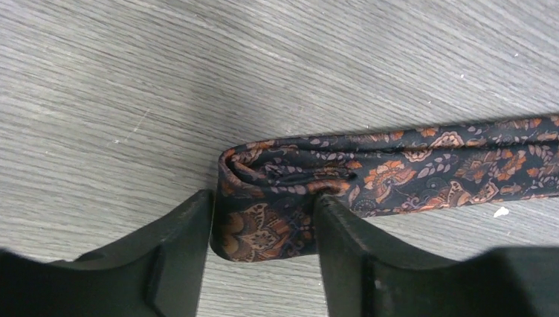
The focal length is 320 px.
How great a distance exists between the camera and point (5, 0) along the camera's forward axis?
107 millimetres

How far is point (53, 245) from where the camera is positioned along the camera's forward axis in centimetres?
13.8

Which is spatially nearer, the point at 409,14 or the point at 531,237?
the point at 409,14

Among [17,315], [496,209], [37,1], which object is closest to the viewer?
[17,315]

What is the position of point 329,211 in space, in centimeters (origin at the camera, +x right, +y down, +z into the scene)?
(1.8, 1.9, 11.6)

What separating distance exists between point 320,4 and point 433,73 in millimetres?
68

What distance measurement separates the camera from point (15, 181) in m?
0.126

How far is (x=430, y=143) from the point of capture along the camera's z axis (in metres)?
0.166

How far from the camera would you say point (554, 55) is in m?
0.176

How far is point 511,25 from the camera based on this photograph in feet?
0.537

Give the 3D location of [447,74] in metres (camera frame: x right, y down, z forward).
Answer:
(0.083, -0.042, 0.163)

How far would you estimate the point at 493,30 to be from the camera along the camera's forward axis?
162mm

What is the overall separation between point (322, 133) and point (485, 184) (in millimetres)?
101

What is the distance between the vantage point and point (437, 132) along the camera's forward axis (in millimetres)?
167

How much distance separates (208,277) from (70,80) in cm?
11.1

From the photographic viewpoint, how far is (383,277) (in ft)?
0.208

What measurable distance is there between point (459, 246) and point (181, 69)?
194 millimetres

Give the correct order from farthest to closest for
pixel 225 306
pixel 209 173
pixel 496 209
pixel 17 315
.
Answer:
pixel 496 209
pixel 225 306
pixel 209 173
pixel 17 315

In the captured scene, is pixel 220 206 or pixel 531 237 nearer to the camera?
pixel 220 206

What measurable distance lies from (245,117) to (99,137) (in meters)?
0.062

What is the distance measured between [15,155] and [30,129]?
0.013 m

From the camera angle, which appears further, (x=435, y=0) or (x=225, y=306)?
(x=225, y=306)

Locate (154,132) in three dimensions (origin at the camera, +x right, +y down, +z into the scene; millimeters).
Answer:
(-53, -11, 135)
